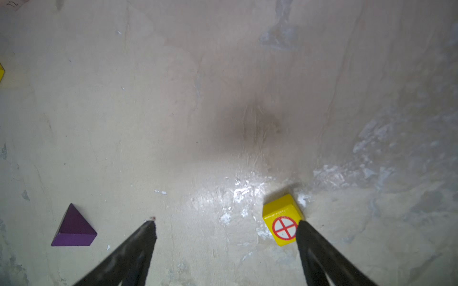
In this image, the depth of the purple roof-shaped block @ column 74, row 227 is roughly 21.4 centimeters.
Between point column 364, row 251 and point column 88, row 189, the one more in the foreground is point column 364, row 251.
The depth at the yellow crossed-circle cube @ column 282, row 219 is 13.6 centimeters.
From the viewpoint, point column 181, row 271 is farther than point column 303, row 147 by approximately 5.7 centimeters.
